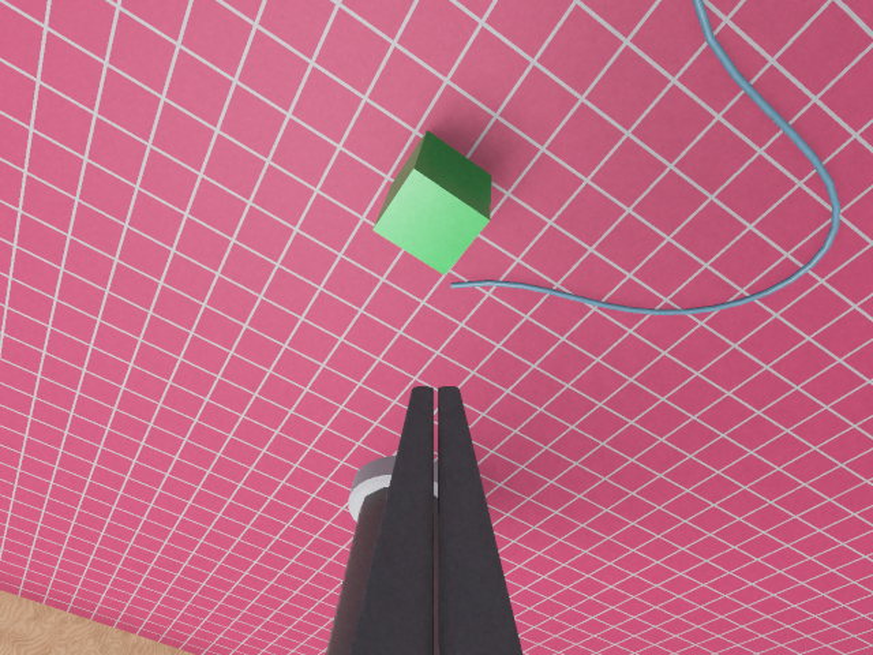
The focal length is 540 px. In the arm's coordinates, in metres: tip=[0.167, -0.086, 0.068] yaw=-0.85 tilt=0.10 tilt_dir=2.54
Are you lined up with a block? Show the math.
Block: at (435, 204)
Spot straight below the gripper: (459, 224)
Offset right in the picture: about -0.010 m
Offset up in the picture: about 0.010 m
Picture right, in the arm's axes = (cos(yaw), sin(yaw)) = (cos(-0.85), sin(-0.85)) = (0.660, -0.751)
Picture up, in the arm's axes = (-sin(yaw), cos(yaw)) = (0.751, 0.660)
Move = offset right * picture right + offset up * picture up = -0.010 * (0.660, -0.751) + 0.010 * (0.751, 0.660) = (0.001, 0.014) m
Goal = tip + move = (0.167, -0.086) + (0.001, 0.014) = (0.168, -0.072) m
Length of the move = sqrt(0.001^2 + 0.014^2) = 0.014 m
Lined up (within 0.02 m)? 0.014 < 0.02, so yes
